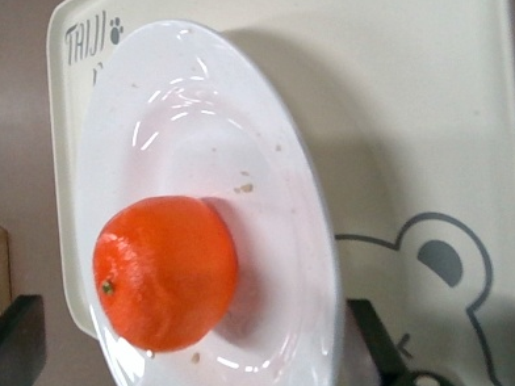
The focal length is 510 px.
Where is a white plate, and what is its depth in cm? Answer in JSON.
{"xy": [183, 120], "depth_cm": 26.1}
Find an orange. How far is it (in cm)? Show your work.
Location: (166, 260)
Opposite edges: (157, 197), (174, 349)
Size in pixels = √((174 - 157)² + (349 - 197)²) = 153 px
Real size ≈ 6.7 cm
Distance = focal length · real size / size in pixels = 510 · 6.7 / 153 = 22.3 cm
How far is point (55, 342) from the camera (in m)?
0.48
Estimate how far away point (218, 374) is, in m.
0.25
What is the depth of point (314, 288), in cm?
19.5
